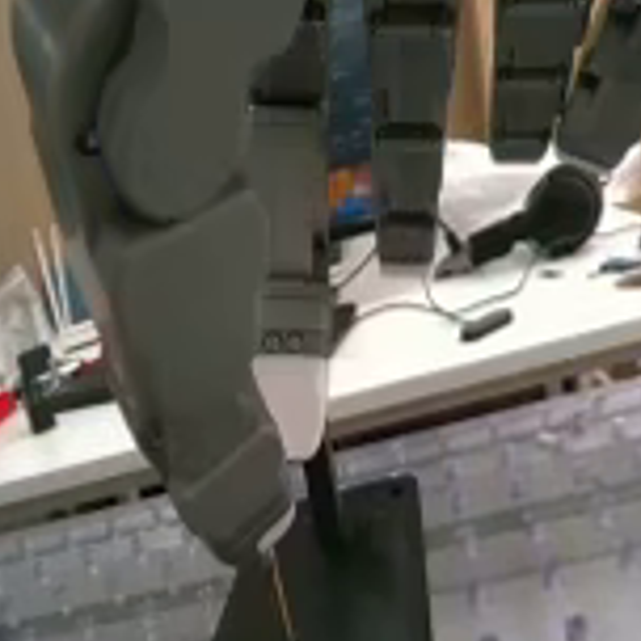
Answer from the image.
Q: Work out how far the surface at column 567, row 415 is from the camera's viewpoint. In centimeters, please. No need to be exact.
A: 26 cm.
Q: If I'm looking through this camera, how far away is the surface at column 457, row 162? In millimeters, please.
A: 941 mm.
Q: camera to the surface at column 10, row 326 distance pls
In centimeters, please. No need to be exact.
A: 106 cm.
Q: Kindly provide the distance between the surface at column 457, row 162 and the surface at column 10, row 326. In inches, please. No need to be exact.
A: 32 in.
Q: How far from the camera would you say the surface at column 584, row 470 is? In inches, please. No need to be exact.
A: 9 in.
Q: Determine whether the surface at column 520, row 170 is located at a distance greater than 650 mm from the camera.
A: Yes.
